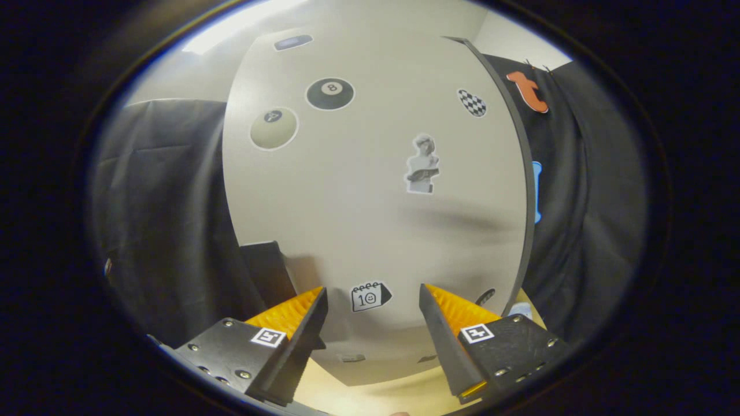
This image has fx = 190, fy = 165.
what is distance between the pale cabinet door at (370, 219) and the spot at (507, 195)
The 3D distance between the pale cabinet door at (370, 219) and the spot at (507, 195) comes to 14.0 centimeters.
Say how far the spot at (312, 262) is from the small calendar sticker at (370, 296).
The Euclidean distance from the spot at (312, 262) to the small calendar sticker at (370, 296) measures 5.2 centimeters.
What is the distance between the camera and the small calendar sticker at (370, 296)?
The small calendar sticker at (370, 296) lies at roughly 12.9 centimeters from the camera.
